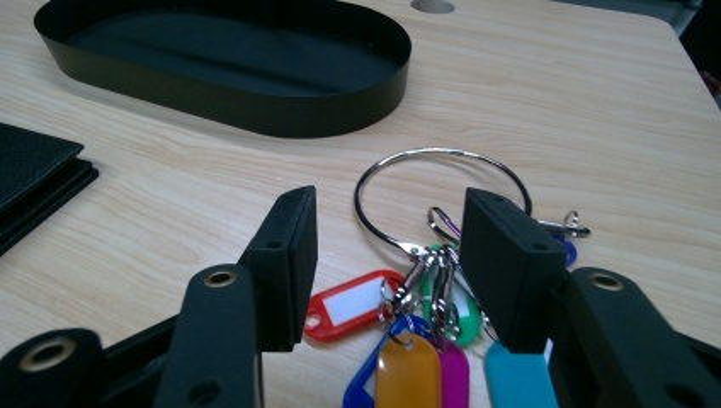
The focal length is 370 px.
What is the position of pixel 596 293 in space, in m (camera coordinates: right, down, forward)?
(0.041, 0.015, 0.063)

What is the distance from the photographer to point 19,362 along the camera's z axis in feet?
0.166

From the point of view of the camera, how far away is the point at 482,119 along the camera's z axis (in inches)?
10.16

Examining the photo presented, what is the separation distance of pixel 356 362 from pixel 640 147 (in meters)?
0.238

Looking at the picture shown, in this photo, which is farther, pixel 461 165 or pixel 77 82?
pixel 77 82

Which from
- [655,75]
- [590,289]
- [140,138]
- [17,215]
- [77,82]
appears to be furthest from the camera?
[655,75]

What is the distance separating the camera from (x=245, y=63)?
0.980ft

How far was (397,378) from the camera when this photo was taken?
0.122 m

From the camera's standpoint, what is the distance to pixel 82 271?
0.162 meters

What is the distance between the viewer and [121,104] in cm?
25.1

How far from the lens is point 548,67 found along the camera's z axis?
12.64 inches

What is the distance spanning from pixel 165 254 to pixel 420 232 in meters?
0.122

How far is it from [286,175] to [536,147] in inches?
6.32

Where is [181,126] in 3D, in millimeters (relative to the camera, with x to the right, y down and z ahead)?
(-115, -50, 237)

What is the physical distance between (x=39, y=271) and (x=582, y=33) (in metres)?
0.477

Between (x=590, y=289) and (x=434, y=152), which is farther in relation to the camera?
(x=434, y=152)

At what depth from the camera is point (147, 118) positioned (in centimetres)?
24.2

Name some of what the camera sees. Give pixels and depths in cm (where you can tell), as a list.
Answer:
- black oval tray [257, 106]: 22.0 cm
- wire ring [442, 153]
